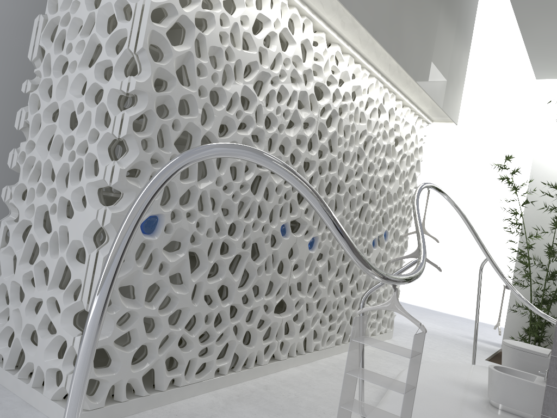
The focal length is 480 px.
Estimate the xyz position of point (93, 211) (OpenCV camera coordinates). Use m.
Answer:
(-1.09, 0.02, 2.83)

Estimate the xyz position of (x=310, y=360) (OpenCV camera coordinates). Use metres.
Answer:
(0.33, 1.55, 4.94)

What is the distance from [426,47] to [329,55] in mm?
1499

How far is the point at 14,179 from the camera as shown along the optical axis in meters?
4.50

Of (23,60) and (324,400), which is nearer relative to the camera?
(324,400)

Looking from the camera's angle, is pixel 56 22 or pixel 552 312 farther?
pixel 552 312

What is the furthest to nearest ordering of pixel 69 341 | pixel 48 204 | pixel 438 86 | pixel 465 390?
1. pixel 438 86
2. pixel 465 390
3. pixel 48 204
4. pixel 69 341

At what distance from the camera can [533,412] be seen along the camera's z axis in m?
3.86

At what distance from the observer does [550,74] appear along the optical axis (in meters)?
6.64

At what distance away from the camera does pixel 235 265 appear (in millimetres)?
3837

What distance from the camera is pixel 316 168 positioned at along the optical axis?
4532 mm

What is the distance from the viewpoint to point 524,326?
7446 mm

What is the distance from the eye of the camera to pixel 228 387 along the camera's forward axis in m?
3.83

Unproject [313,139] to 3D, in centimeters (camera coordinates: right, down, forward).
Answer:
(33, -65, 448)

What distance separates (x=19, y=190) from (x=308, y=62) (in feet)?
8.27

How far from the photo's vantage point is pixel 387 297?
6.51 metres

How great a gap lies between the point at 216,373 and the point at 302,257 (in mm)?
1318

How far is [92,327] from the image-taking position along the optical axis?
5.67ft

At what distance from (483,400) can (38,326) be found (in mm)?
3604

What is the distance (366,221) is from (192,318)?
2810 mm

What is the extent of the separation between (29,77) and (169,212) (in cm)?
247

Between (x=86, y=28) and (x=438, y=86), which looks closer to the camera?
(x=86, y=28)

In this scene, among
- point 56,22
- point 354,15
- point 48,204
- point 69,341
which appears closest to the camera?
point 69,341
